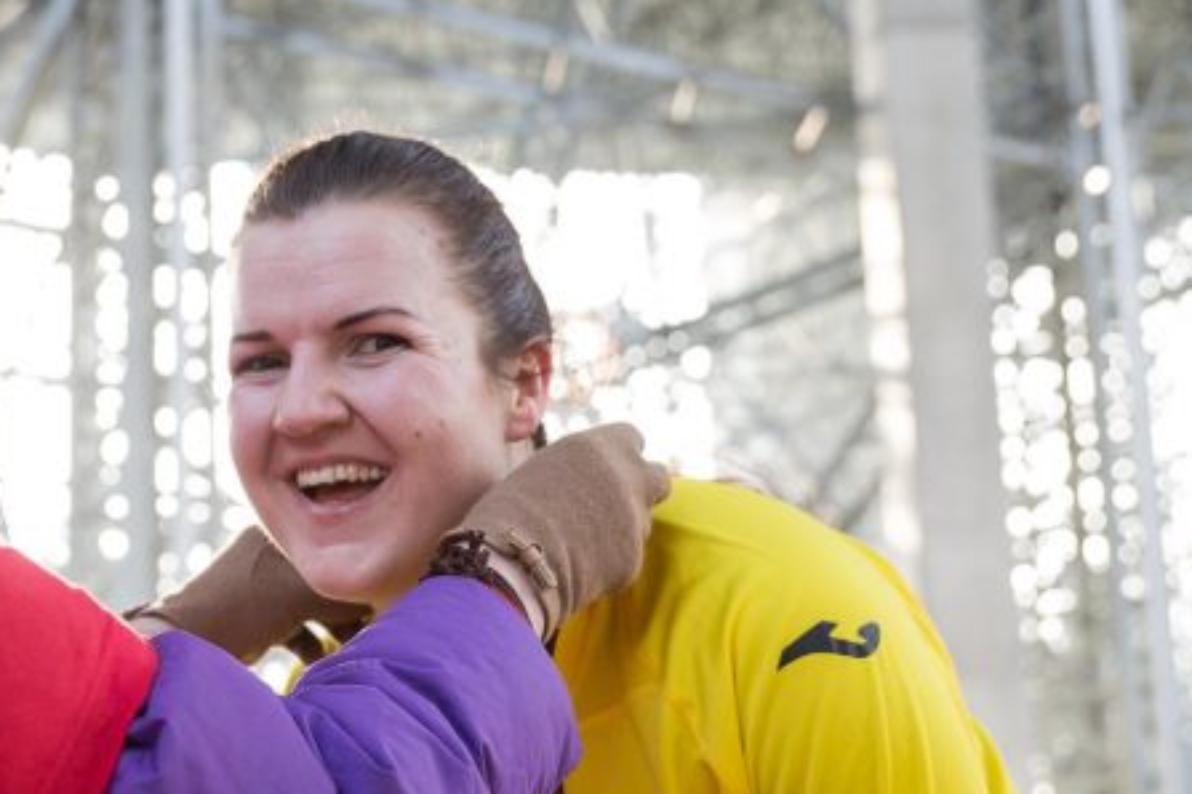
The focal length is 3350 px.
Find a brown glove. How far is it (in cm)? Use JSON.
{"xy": [249, 600], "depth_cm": 198.0}
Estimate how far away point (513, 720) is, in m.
1.398
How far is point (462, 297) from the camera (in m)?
1.939
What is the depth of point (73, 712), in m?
1.294
